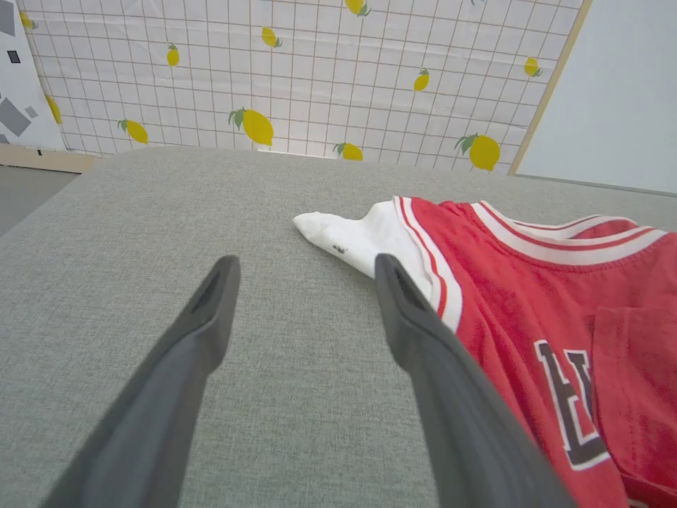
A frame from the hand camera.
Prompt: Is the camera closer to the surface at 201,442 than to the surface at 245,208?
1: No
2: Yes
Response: 2

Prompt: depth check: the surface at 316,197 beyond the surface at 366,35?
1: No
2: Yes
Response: 1

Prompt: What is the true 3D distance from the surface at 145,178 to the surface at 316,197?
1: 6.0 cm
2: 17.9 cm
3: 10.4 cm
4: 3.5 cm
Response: 2

